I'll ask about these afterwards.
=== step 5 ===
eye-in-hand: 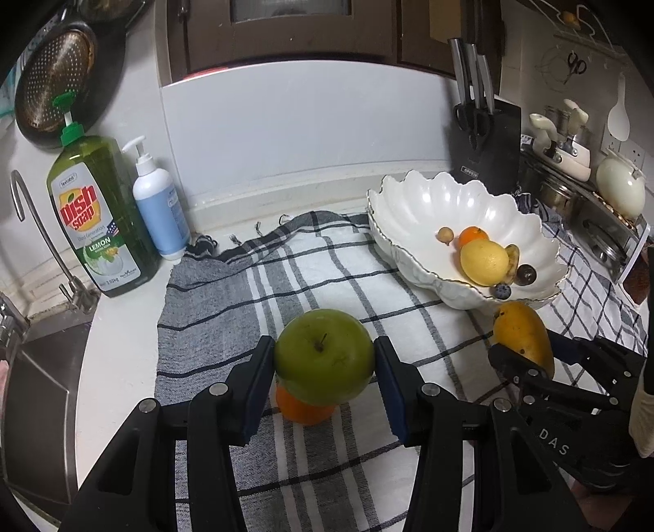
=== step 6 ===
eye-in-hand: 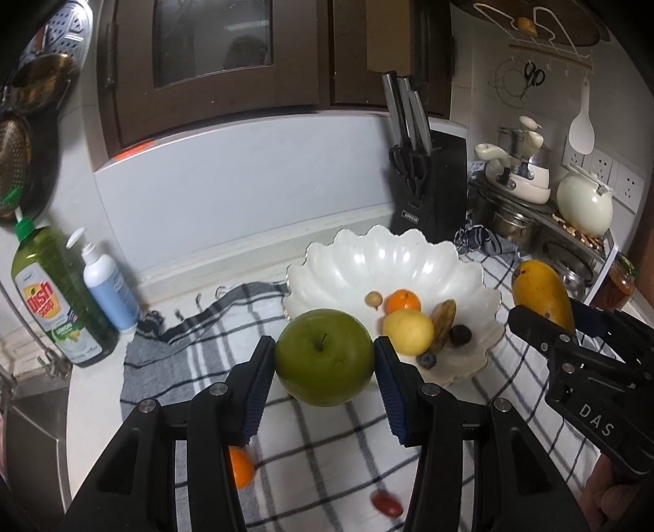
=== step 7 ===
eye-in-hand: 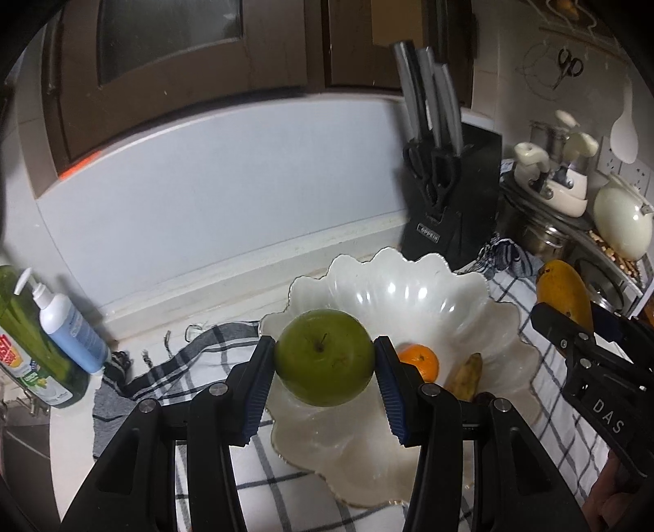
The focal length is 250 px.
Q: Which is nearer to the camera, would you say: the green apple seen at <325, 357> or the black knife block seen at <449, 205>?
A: green apple
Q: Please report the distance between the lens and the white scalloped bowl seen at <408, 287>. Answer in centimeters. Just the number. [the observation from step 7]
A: 30.4
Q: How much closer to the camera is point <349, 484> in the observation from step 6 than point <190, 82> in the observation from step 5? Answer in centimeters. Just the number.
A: 4.9
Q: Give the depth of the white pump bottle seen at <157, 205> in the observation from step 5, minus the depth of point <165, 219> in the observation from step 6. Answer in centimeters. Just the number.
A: -6.0
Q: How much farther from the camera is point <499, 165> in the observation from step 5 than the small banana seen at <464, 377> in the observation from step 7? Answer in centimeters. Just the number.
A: 13.9
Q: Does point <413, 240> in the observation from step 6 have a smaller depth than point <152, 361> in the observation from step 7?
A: No
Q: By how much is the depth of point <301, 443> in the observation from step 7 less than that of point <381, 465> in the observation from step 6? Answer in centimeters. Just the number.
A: 2.7
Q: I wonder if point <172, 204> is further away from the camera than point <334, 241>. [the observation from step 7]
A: No
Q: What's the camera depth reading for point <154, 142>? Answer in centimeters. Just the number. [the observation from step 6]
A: 27.5
